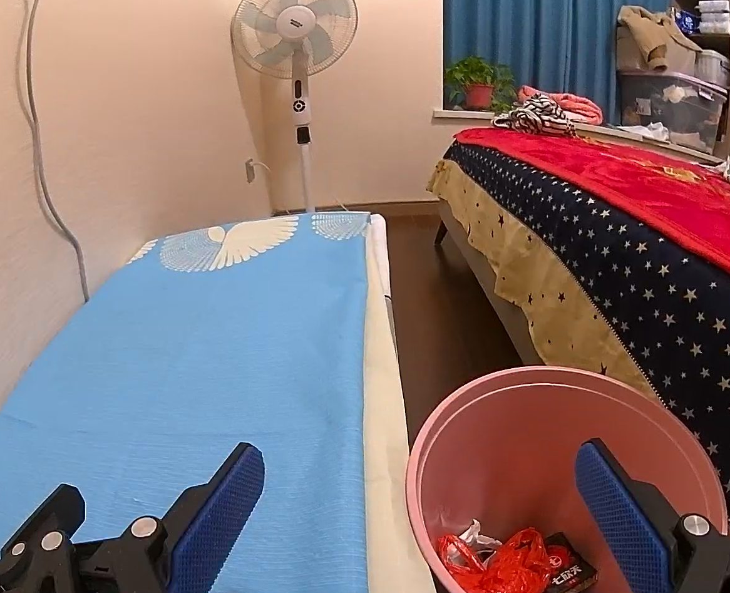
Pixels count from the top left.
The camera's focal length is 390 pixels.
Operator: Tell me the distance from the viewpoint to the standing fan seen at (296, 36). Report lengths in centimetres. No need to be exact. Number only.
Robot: 110
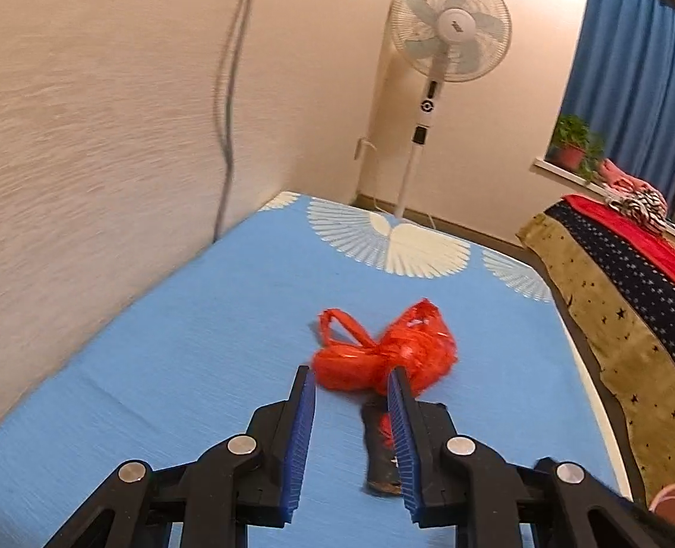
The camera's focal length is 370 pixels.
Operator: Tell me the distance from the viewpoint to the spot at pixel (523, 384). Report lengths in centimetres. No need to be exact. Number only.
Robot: 32
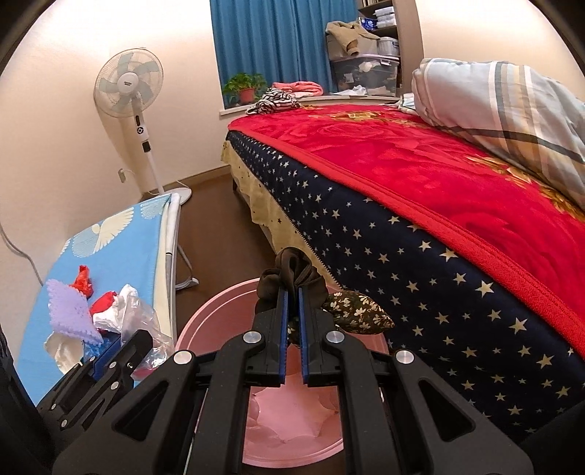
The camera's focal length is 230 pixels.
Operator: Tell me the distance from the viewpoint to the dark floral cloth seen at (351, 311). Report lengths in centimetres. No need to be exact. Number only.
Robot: 12
